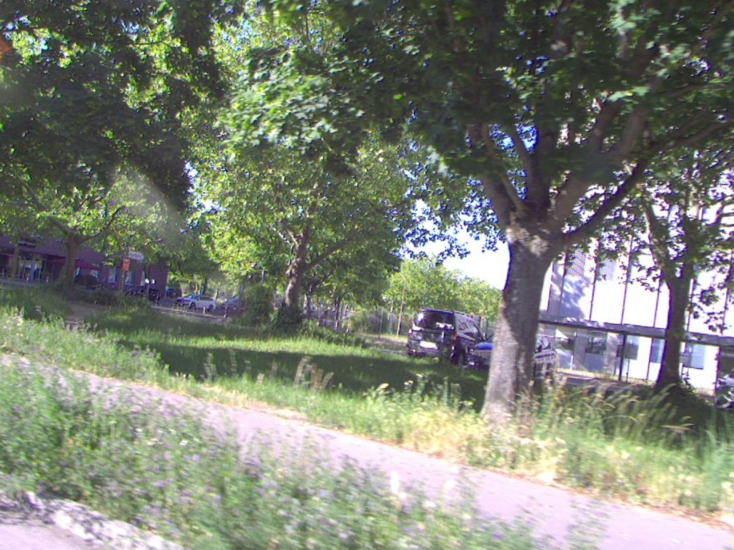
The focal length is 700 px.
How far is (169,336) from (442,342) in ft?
26.7

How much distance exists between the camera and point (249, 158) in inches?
315

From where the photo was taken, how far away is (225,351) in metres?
18.9

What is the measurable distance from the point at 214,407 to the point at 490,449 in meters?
3.15

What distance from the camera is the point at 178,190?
15118 mm

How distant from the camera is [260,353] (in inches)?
756

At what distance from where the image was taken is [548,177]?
7.27m

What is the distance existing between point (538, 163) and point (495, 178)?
1.08m

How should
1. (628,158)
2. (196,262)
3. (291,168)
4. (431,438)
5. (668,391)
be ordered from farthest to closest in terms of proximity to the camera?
(196,262) > (291,168) > (668,391) > (628,158) > (431,438)

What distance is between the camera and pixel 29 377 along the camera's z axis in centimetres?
515

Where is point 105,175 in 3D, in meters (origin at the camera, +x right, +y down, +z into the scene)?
(-4.56, -1.68, 12.01)

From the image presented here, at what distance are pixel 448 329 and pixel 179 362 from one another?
28.0 feet

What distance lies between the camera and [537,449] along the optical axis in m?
7.33

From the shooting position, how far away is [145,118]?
13.0 m

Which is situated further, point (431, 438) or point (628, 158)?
point (628, 158)

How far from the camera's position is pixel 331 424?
819cm

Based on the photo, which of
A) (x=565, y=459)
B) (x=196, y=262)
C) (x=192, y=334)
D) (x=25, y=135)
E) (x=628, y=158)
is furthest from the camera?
(x=196, y=262)

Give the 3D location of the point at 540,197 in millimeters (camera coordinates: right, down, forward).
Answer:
(2006, -865, 8471)

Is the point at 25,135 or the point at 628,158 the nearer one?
the point at 628,158

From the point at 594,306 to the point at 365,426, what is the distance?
1545 inches

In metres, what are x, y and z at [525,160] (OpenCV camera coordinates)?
(1.84, -1.28, 8.48)

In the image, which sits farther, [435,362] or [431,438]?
[435,362]

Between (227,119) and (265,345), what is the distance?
12827 mm
